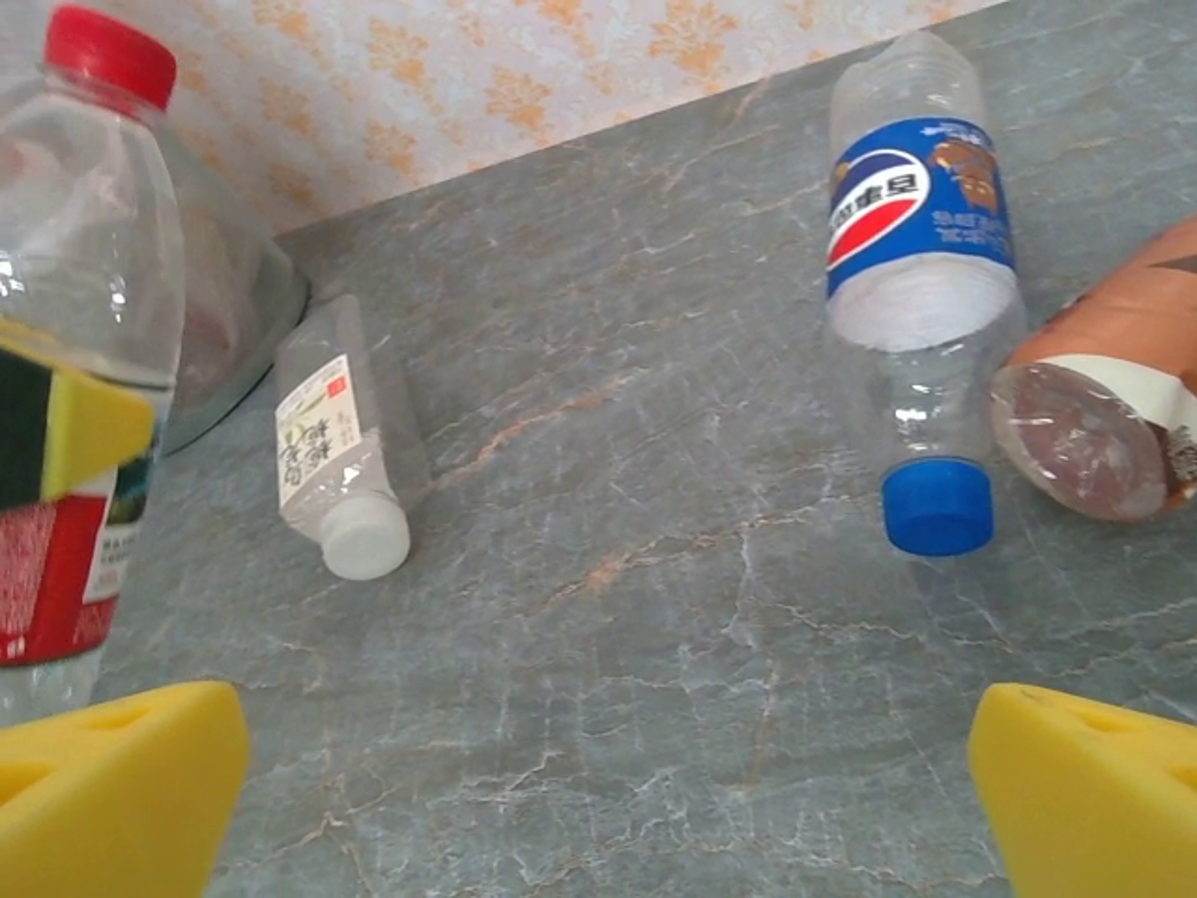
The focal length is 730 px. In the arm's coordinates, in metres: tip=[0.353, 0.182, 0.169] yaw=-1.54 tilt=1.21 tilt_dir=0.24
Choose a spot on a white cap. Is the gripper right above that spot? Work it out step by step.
White cap: at (367, 537)
Going straight down, the gripper lands at: (881, 896)
Gap right in the picture ≈ -0.189 m
Gap up in the picture ≈ 0.152 m
Picture right, in the arm's axes = (cos(yaw), sin(yaw)) = (cos(-1.54), sin(-1.54)) = (0.031, -1.000)
Picture up, in the arm's axes = (-sin(yaw), cos(yaw)) = (1.000, 0.031)
Move = gap right × picture right + gap up × picture up = -0.189 × (0.031, -1.000) + 0.152 × (1.000, 0.031) = (0.146, 0.194) m
Goal = tip + move = (0.353, 0.182) + (0.146, 0.194) = (0.499, 0.376) m
Distance to move = √(0.146² + 0.194²) = 0.243 m
Lined up (within 0.02 m)? 0.243 ≥ 0.02, so no
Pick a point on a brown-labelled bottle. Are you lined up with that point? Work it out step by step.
Brown-labelled bottle: at (1104, 401)
Going straight down, the gripper lands at: (881, 896)
Gap right in the picture ≈ 0.091 m
Gap up in the picture ≈ 0.090 m
Picture right, in the arm's axes = (cos(yaw), sin(yaw)) = (cos(-1.54), sin(-1.54)) = (0.031, -1.000)
Picture up, in the arm's axes = (-sin(yaw), cos(yaw)) = (1.000, 0.031)
Move = gap right × picture right + gap up × picture up = 0.091 × (0.031, -1.000) + 0.090 × (1.000, 0.031) = (0.093, -0.088) m
Goal = tip + move = (0.353, 0.182) + (0.093, -0.088) = (0.446, 0.094) m
Distance to move = √(0.093² + (-0.088)²) = 0.128 m
Lined up (within 0.02 m)? 0.128 ≥ 0.02, so no
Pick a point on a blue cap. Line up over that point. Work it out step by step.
Blue cap: at (937, 509)
Going straight down, the gripper lands at: (881, 896)
Gap right in the picture ≈ 0.046 m
Gap up in the picture ≈ 0.085 m
Picture right, in the arm's axes = (cos(yaw), sin(yaw)) = (cos(-1.54), sin(-1.54)) = (0.031, -1.000)
Picture up, in the arm's axes = (-sin(yaw), cos(yaw)) = (1.000, 0.031)
Move = gap right × picture right + gap up × picture up = 0.046 × (0.031, -1.000) + 0.085 × (1.000, 0.031) = (0.086, -0.043) m
Goal = tip + move = (0.353, 0.182) + (0.086, -0.043) = (0.439, 0.139) m
Distance to move = √(0.086² + (-0.043)²) = 0.096 m
Lined up to begin with (within 0.02 m)? 0.096 ≥ 0.02, so no
